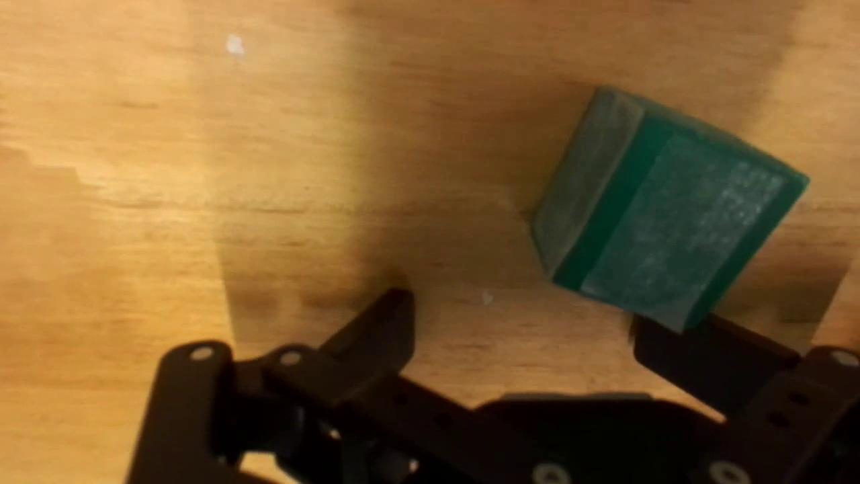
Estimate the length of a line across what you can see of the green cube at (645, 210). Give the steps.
Real size ≈ 4.4 cm
Opposite edges: (558, 166), (747, 262)
Apparent size = √((747 - 558)² + (262 - 166)²) = 212 px
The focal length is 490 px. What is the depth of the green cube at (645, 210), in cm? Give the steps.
Depth = focal length · real size / apparent size = 490 · 4.4 / 212 = 10.2 cm
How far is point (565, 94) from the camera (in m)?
0.113
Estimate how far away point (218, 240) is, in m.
0.132
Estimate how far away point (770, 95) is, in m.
0.113
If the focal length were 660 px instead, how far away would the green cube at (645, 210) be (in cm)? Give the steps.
Depth = focal length · real size / apparent size = 660 · 4.4 / 212 = 13.7 cm
